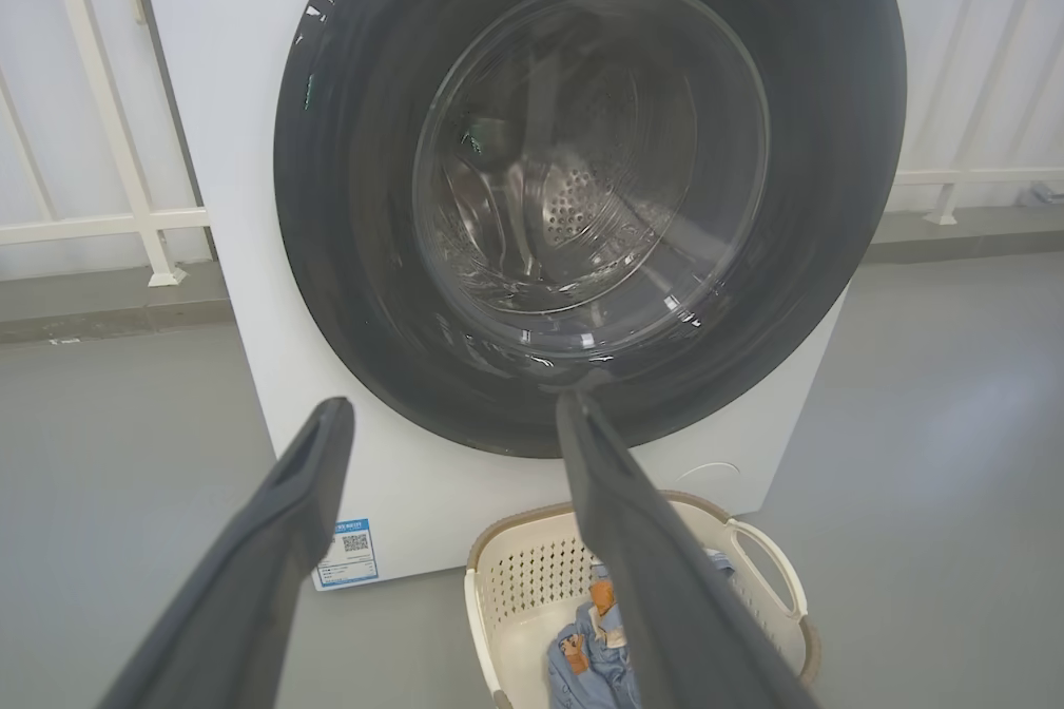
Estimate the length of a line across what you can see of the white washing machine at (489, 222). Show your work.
Actual size ≈ 52.0 cm
Endpoints: (224, 272), (899, 145)
Size in pixels = √((899 - 224)² + (272 - 145)²) = 687 px
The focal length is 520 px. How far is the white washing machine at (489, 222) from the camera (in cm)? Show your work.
Distance = focal length · actual size / size in pixels = 520 · 52.0 / 687 = 39.4 cm
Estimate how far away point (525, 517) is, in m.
0.542
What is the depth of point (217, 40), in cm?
31.4
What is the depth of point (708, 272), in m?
0.482
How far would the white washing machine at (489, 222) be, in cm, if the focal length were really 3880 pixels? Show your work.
Distance = focal length · actual size / size in pixels = 3880 · 52.0 / 687 = 293.7 cm
